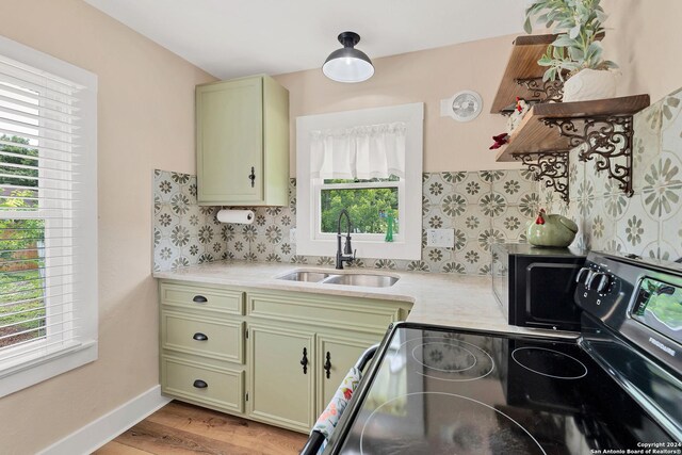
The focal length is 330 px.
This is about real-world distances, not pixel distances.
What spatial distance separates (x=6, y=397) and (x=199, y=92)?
2.07 metres

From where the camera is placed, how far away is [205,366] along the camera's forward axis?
6.77 feet

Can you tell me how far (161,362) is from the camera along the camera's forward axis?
2.20m

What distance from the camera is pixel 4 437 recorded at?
144 cm

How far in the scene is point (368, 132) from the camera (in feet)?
7.72

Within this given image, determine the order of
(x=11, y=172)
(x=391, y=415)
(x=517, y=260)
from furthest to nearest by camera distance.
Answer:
(x=11, y=172) → (x=517, y=260) → (x=391, y=415)

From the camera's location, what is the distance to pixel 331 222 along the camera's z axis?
99.0 inches

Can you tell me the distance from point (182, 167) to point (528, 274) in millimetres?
2270

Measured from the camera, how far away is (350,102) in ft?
7.86

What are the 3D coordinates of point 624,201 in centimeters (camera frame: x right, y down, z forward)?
(88, -8, 101)

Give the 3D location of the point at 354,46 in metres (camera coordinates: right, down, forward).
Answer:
(0.09, -1.17, 2.11)

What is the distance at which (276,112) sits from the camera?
7.89ft

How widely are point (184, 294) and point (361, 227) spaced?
1283 mm

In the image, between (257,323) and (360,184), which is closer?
(257,323)

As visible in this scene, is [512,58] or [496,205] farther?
[496,205]

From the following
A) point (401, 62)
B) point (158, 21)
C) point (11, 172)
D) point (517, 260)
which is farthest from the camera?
point (401, 62)

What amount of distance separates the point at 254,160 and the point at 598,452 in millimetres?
2223

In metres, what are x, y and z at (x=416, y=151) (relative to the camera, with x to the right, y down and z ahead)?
(0.51, -0.51, 2.23)

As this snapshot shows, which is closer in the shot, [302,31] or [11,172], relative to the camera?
[11,172]

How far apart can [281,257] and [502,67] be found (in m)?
2.00

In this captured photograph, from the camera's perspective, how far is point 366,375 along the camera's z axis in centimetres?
76

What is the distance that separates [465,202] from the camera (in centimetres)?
214

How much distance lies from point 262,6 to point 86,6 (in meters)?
0.93
